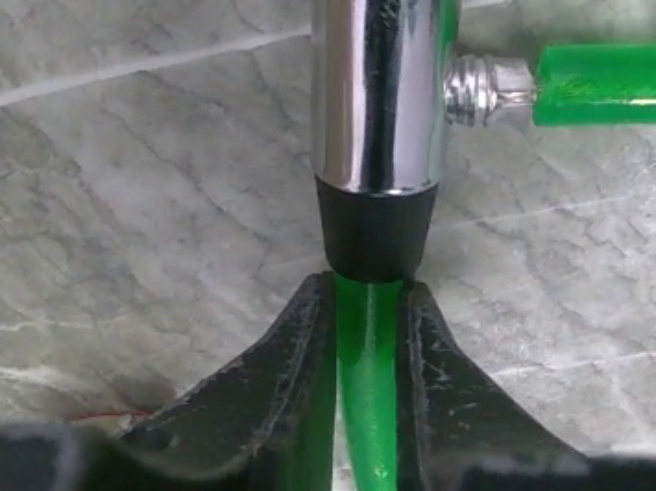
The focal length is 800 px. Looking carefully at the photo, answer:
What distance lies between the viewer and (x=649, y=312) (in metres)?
0.15

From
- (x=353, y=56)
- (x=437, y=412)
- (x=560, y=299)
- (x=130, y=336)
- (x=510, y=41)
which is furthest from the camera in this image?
(x=130, y=336)

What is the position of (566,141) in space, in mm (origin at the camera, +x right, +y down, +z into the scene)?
(41, -18, 134)

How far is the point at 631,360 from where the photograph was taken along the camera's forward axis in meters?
0.15

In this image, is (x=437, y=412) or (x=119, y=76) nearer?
(x=437, y=412)

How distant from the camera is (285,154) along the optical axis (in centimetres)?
14.4

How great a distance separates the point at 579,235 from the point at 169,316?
8.2cm

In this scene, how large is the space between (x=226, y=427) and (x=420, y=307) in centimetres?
4.9

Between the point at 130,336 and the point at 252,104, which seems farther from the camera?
the point at 130,336

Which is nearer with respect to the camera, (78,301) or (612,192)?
(612,192)

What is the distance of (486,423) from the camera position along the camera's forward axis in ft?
0.27

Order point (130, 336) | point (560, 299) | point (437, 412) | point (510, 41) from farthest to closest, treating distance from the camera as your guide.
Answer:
point (130, 336) > point (560, 299) > point (510, 41) > point (437, 412)

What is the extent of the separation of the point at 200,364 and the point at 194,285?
1.9cm

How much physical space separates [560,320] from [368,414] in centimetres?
4.1

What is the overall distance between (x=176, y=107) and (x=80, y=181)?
0.03 metres

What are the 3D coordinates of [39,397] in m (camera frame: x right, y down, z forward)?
(-0.062, 0.033, 0.181)

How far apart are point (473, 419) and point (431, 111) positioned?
0.05 m

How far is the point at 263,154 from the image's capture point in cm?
14.5

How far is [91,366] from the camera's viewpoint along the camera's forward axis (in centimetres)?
17.5

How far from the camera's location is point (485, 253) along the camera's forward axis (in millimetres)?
147

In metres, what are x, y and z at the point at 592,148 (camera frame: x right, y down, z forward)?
(0.046, -0.017, 0.134)

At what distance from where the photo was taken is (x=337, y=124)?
115mm

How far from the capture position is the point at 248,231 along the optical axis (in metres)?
0.15
